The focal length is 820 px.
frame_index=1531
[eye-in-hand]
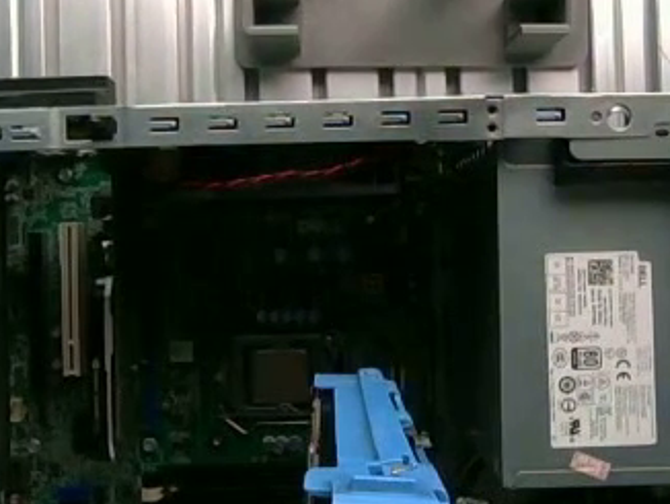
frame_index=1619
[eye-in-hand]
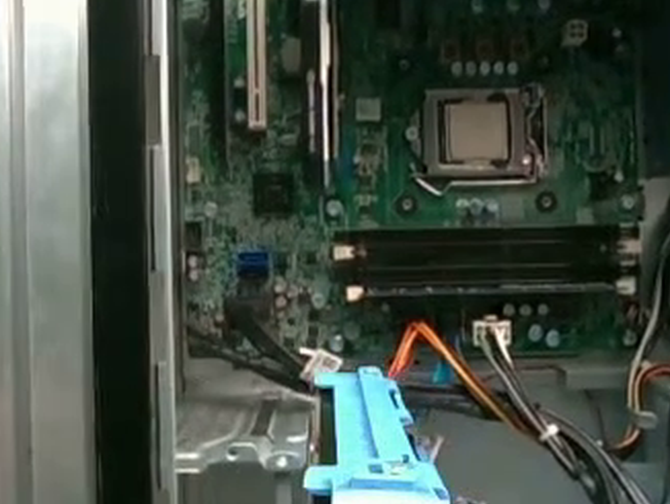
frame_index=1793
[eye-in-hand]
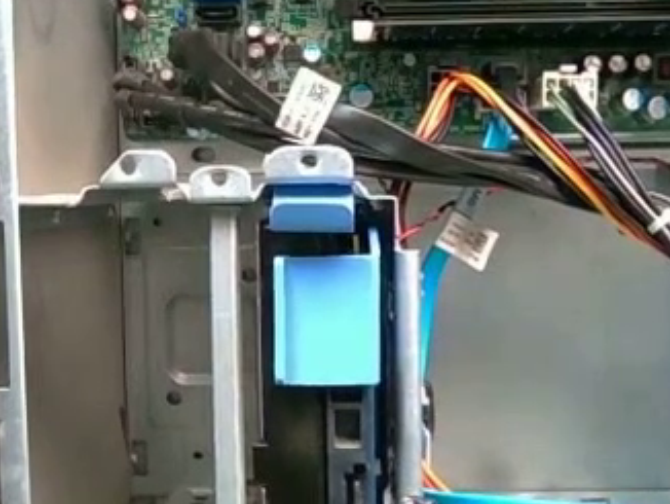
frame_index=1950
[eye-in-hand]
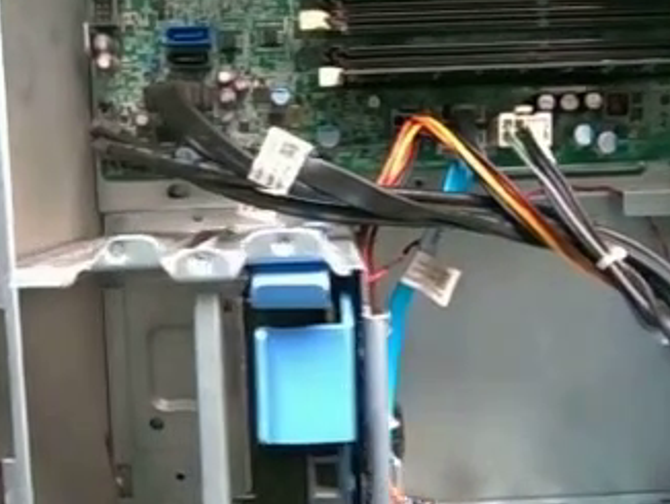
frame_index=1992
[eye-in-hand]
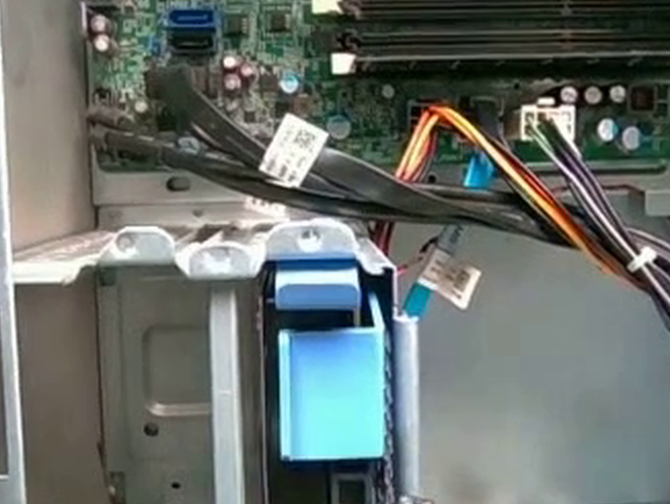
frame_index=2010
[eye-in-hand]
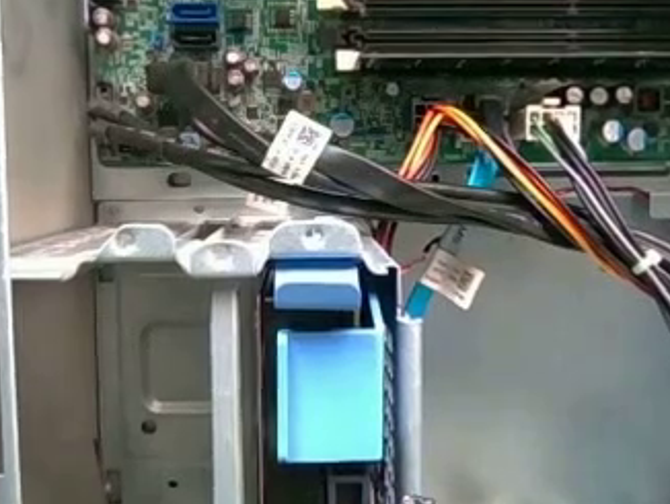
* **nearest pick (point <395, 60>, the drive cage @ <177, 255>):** The drive cage @ <177, 255>
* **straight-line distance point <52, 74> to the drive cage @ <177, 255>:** 119 mm
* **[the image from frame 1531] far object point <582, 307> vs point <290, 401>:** Point <290, 401>
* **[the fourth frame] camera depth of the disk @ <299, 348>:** 179 mm
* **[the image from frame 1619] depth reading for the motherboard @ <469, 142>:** 432 mm
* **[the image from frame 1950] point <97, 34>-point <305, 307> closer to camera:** Point <305, 307>
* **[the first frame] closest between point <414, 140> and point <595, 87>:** Point <414, 140>
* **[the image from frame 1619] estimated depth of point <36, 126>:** 449 mm
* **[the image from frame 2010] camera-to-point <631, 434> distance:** 330 mm
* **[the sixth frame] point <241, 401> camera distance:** 164 mm
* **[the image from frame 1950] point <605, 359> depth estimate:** 344 mm
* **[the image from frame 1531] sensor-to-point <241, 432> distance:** 464 mm
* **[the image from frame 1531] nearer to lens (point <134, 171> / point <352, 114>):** Point <352, 114>
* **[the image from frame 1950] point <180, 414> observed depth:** 336 mm
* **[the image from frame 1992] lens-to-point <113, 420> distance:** 316 mm
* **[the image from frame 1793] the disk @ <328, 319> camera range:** 163 mm
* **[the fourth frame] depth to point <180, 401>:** 336 mm
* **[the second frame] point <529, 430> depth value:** 387 mm
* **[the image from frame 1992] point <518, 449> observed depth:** 331 mm
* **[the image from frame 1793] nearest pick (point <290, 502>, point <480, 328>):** Point <290, 502>
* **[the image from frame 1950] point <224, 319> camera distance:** 184 mm
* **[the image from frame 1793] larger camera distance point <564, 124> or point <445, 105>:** Point <564, 124>
